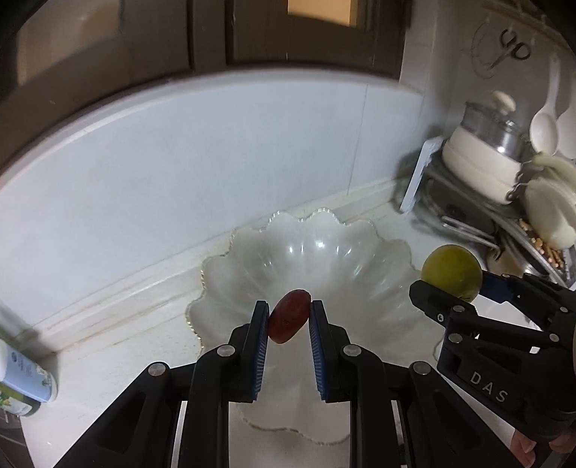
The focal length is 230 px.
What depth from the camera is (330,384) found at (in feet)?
0.20

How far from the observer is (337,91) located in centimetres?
24.9

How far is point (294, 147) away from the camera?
0.28 meters

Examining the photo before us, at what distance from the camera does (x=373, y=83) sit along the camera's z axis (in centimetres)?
27.7

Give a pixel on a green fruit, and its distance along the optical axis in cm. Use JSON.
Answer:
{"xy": [451, 273], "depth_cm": 11.9}

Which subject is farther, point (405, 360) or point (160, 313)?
point (160, 313)

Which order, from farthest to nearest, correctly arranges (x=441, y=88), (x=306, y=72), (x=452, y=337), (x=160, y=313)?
(x=441, y=88) > (x=160, y=313) > (x=306, y=72) > (x=452, y=337)

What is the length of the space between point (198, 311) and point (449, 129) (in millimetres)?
684

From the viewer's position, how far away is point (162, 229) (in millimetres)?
239

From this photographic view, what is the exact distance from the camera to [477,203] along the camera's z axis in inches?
11.23

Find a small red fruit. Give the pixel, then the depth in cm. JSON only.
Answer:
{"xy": [289, 320], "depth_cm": 10.9}

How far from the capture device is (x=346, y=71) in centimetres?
30.1

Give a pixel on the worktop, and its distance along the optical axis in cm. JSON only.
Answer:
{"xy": [115, 331], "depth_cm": 24.0}

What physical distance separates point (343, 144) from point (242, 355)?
315 mm

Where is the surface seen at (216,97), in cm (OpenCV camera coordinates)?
(-6.7, -13.0, 18.4)

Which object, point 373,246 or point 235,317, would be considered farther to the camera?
point 373,246

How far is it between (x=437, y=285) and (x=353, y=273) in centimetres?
18.9

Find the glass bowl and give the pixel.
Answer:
(223, 267)

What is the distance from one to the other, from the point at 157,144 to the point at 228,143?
0.07 meters

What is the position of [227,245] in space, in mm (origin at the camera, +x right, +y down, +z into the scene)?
(-82, 15, 306)

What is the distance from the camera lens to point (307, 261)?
0.32 m
